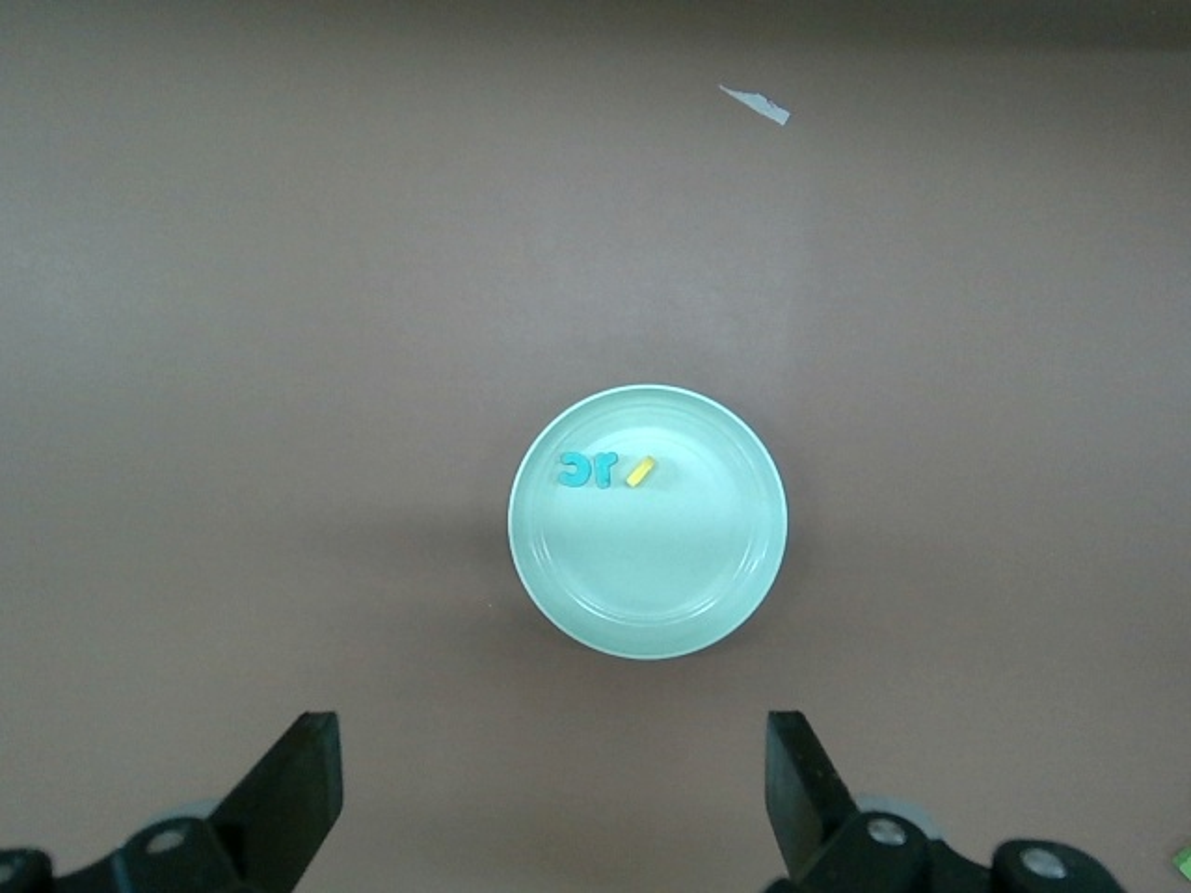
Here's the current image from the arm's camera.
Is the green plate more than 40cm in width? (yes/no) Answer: No
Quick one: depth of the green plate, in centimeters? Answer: 53.3cm
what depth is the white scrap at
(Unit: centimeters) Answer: 51.4cm
